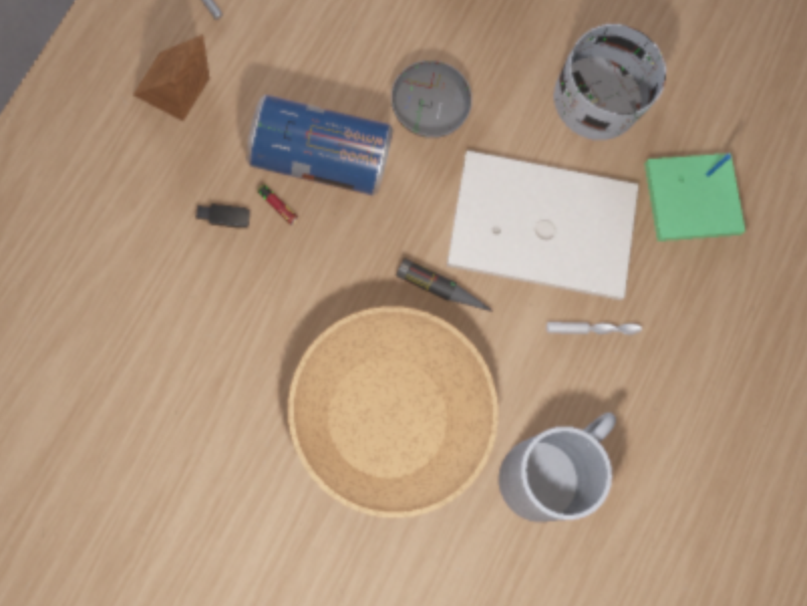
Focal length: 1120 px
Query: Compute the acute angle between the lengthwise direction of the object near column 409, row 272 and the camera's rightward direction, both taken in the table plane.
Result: 25°
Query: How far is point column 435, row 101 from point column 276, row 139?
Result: 17 cm
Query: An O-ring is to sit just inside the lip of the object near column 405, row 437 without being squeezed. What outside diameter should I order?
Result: 17 cm
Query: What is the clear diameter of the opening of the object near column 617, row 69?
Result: 9 cm
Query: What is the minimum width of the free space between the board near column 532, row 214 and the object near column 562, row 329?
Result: 2 cm
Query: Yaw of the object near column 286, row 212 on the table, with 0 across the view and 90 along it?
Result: 44°
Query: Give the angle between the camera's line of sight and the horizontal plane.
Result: 76°
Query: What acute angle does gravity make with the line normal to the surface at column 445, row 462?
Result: 54°
